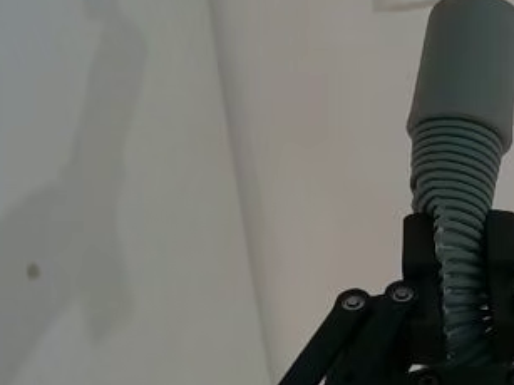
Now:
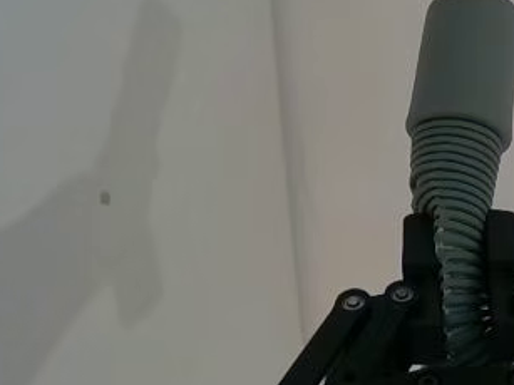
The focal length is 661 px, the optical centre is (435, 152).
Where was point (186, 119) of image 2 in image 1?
[119, 177]
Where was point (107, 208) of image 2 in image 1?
[31, 293]
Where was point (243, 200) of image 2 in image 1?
[191, 255]
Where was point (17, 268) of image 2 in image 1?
out of view
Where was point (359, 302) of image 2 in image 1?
on the gripper
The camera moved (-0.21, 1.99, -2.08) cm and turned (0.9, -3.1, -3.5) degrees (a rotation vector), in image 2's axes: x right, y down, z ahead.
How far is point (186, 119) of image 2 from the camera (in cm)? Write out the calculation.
Same point in image 1: (119, 177)
Lens distortion: small
With the camera's turn undone = (119, 177) rotated by (-0.9, 3.1, 3.5) degrees = (160, 169)
Parallax in y = 169 - 119 = 50 px
Pixels from centre = 169 - 152 = 17 px
Depth = (focal length · move down - pixels from centre · move ahead) / parallax = (661 · 1.99 - 17 · (-2.08)) / 50 = (1315.39 - (-35.36)) / 50 = 1350.75 / 50 = 27.0 cm
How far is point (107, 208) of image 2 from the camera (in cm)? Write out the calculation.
Same point in image 1: (31, 293)
Lens distortion: too large to triangulate
Estimated depth ≈ 22.7 cm
